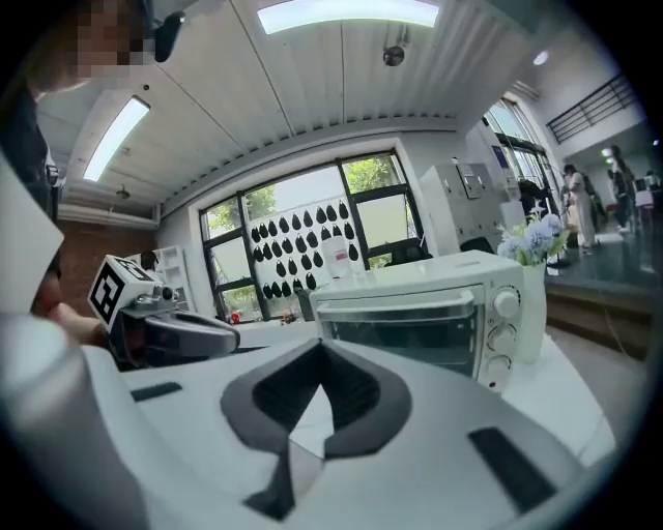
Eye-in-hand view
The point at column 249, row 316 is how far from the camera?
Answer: Approximately 240.6 cm
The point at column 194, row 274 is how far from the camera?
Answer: Approximately 216.7 cm
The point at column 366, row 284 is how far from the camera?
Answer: Approximately 32.9 cm
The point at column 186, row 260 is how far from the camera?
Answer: Approximately 216.3 cm
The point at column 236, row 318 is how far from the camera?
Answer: Approximately 237.2 cm
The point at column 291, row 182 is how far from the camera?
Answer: Approximately 232.3 cm
